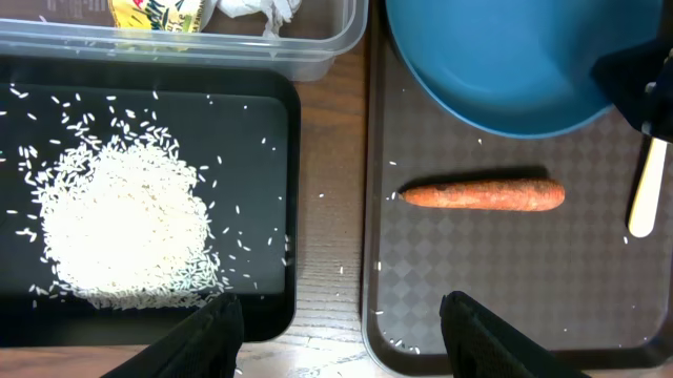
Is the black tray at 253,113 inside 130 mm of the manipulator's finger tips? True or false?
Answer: False
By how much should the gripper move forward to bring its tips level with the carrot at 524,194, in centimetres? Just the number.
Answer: 16.4
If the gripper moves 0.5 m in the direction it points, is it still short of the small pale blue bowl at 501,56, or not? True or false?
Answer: False
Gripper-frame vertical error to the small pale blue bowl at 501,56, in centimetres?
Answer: 4.8 up
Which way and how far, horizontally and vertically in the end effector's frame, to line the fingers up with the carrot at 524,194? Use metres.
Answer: 0.143 to the right, 0.047 down
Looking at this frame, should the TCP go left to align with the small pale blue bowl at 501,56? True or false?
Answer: False
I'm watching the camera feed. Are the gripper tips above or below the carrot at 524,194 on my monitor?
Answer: Below
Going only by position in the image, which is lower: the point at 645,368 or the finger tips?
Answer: The point at 645,368
